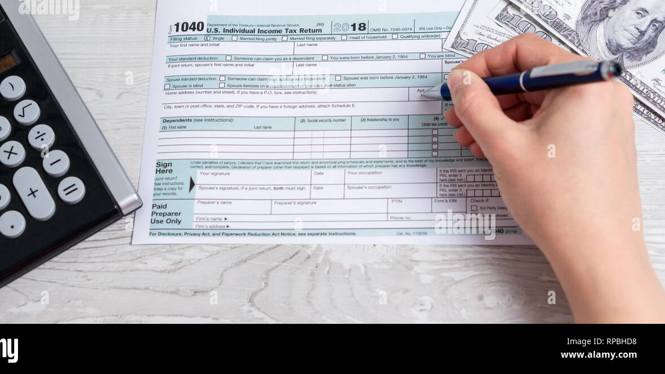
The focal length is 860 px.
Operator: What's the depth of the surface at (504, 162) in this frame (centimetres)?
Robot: 41.8 centimetres.
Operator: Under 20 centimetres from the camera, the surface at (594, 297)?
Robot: No.
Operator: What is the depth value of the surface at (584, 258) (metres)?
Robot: 0.402 metres.
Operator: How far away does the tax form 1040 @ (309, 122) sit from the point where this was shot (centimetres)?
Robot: 47.1 centimetres.
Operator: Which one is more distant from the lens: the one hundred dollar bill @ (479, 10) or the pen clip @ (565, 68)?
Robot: The one hundred dollar bill.
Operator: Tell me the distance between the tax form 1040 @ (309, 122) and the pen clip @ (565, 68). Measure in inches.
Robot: 5.5 inches.
